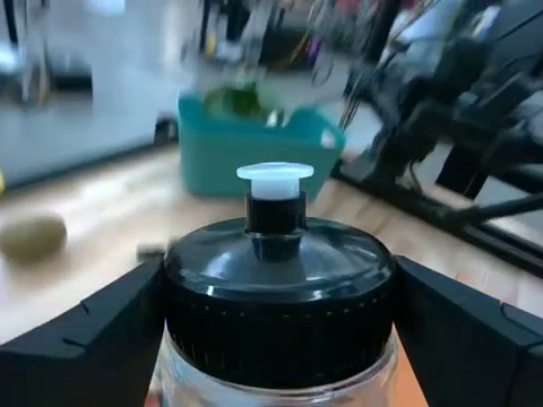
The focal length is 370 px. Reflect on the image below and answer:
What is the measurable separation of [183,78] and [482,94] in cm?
411.8

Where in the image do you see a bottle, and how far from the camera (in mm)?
(278,361), 78 mm

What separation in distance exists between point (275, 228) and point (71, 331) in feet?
0.172

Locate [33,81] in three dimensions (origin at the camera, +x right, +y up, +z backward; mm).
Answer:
(-2120, 1083, -3103)

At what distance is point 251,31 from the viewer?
5025mm

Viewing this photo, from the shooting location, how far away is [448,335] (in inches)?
3.13

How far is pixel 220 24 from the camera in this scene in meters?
4.893

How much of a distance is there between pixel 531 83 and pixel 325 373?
586 mm

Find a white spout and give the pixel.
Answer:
(275, 174)

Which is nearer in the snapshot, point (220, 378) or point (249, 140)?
point (220, 378)

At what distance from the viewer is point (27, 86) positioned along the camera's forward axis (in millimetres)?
3008

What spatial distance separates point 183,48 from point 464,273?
5174mm

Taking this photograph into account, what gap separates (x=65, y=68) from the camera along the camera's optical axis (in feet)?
10.464

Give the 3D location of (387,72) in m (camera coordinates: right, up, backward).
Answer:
(0.228, 0.259, -0.741)

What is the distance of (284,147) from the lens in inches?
21.83

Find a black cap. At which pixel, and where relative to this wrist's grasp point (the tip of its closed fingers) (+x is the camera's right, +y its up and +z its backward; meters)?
[277, 271], offset (-0.001, 0.004, 0.026)

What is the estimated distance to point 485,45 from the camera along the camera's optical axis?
520mm

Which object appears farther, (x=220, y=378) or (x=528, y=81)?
(x=528, y=81)

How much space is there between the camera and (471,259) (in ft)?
2.007

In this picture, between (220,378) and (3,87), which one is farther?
(3,87)
